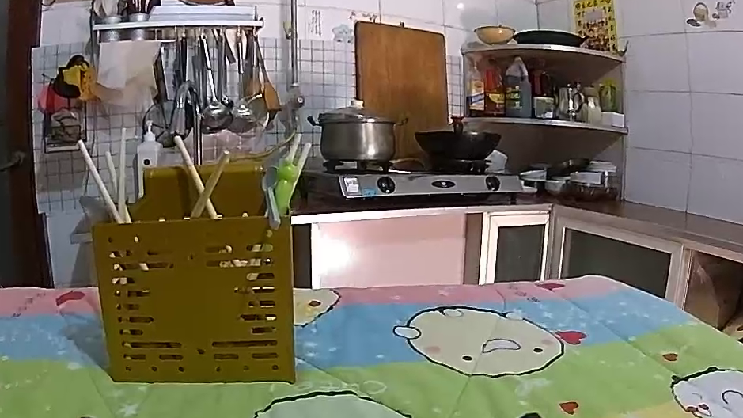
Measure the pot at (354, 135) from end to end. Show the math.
True size ≈ 23.0 cm
Edges: (321, 133), (394, 134)
Apparent size = sqrt((394 - 321)^2 + (134 - 133)^2) = 73 px
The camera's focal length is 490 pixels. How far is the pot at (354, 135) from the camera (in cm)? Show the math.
Distance from the camera = focal length * true size / apparent size = 490 * 23.0 / 73 = 154.4 cm
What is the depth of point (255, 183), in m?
0.414
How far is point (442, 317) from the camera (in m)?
0.465
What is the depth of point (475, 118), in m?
1.954
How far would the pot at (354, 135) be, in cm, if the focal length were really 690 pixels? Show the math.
Distance from the camera = focal length * true size / apparent size = 690 * 23.0 / 73 = 217.4 cm
